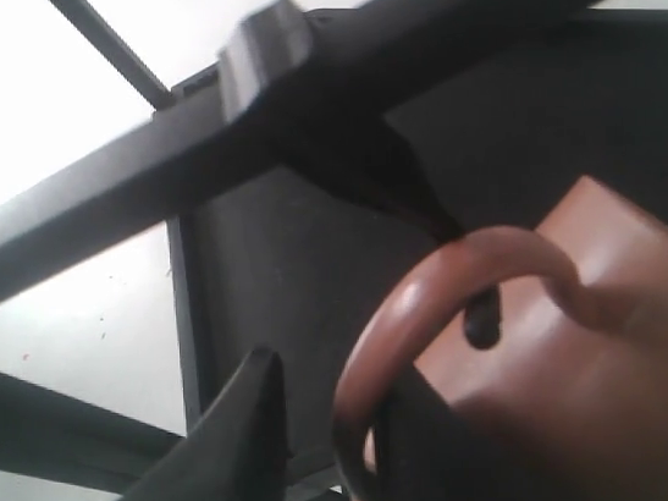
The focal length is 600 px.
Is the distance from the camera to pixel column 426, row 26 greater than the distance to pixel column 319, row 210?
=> no
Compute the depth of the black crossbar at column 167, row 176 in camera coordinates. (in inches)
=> 3.1
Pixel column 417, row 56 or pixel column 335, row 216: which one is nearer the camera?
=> pixel column 417, row 56
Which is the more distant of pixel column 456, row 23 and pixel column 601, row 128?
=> pixel column 601, row 128
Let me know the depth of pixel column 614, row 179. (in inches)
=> 8.8
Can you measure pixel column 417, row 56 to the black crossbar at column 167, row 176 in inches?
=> 1.4
